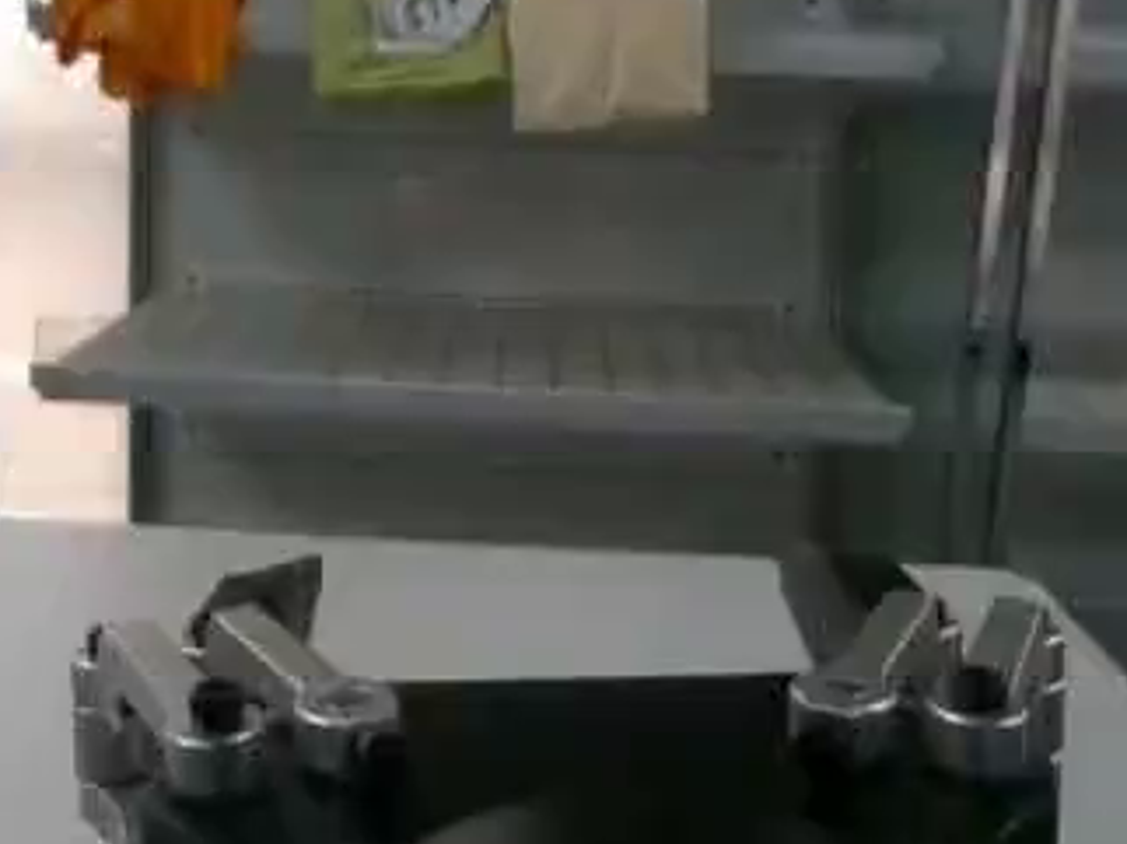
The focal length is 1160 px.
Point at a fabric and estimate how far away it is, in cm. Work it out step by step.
Pixel: (607, 15)
Edges: (512, 45), (708, 45)
Span in the image = 708 − 512 = 196 px
Real span ≈ 18.7 cm
Distance = focal length × real span ÷ span in the image = 1160 × 18.7 ÷ 196 = 110.7 cm
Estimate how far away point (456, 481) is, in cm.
155.9
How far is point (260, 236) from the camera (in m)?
1.534
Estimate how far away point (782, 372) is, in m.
1.275
